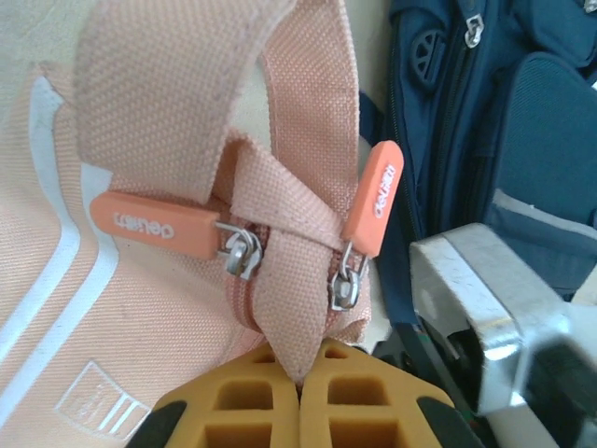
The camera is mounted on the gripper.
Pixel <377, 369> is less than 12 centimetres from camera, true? Yes
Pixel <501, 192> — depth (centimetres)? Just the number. 25.2
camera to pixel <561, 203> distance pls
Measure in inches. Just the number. 11.6
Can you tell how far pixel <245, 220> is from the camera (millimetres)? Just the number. 71
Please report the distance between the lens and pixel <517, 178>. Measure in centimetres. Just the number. 25.6
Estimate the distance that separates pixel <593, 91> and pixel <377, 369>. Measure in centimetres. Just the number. 32.4
